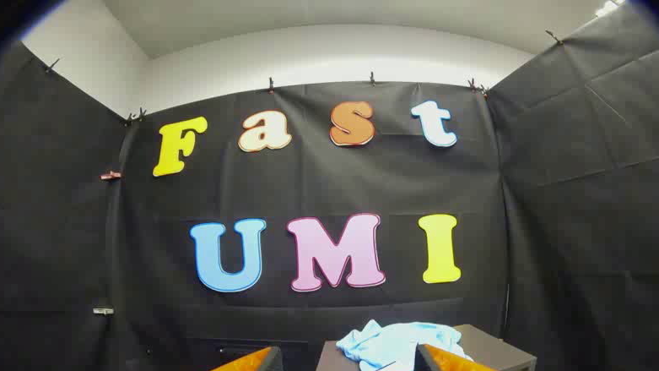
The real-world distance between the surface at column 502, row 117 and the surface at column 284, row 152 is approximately 100.2 cm.
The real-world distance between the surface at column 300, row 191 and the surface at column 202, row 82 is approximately 103.8 cm.
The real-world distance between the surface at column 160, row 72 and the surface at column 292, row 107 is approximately 116.3 cm.
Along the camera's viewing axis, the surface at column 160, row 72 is 150.8 cm out.
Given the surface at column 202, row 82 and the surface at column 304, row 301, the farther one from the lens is the surface at column 202, row 82.
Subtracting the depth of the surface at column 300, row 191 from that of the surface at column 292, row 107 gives 17.1 cm.
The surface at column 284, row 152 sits 115.4 cm from the camera.
